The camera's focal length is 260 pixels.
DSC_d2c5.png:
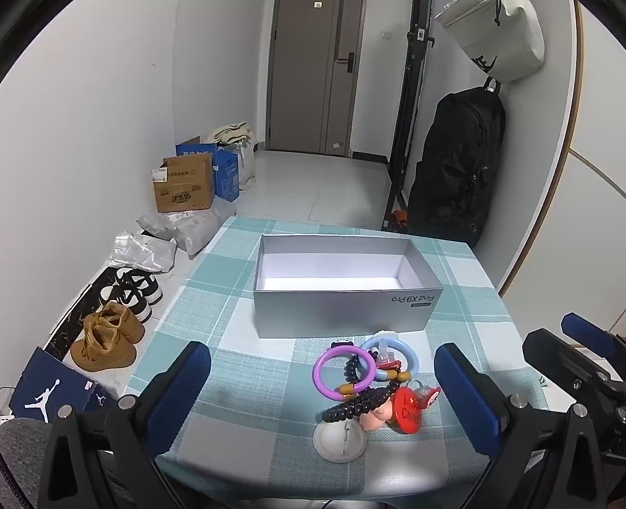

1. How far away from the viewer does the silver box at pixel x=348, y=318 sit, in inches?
Approximately 9 inches.
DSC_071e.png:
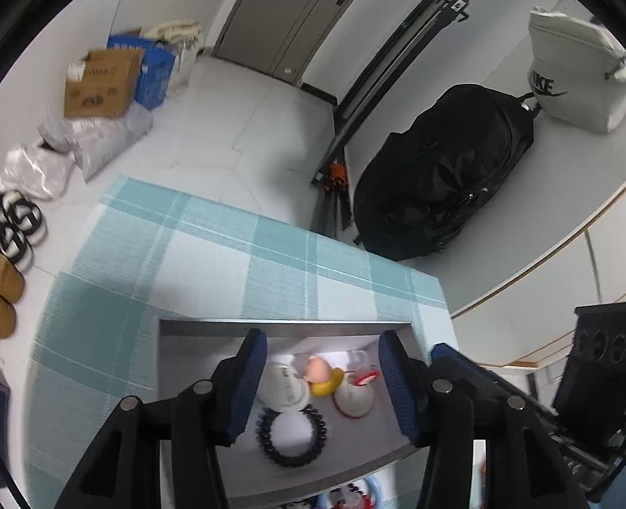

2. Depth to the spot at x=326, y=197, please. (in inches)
Approximately 43 inches.
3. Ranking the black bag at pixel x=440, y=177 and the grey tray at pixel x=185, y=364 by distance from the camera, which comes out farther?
The black bag.
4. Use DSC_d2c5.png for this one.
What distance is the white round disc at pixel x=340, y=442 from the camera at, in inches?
Approximately 6 inches.
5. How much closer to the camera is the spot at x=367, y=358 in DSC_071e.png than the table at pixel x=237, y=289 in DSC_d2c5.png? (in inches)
3 inches.
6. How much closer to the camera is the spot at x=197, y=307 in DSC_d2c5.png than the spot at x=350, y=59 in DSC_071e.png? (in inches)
58 inches.
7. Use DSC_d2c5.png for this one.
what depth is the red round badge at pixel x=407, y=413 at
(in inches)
Approximately 7 inches.
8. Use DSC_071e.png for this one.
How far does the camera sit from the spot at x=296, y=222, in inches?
Approximately 37 inches.
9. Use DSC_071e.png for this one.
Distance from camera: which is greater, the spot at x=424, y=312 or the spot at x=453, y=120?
The spot at x=453, y=120.
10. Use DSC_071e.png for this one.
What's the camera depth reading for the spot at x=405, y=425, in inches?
Approximately 3 inches.
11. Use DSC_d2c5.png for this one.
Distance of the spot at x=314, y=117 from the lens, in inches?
Approximately 90 inches.
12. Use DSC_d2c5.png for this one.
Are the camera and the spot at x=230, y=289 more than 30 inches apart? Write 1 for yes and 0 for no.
0
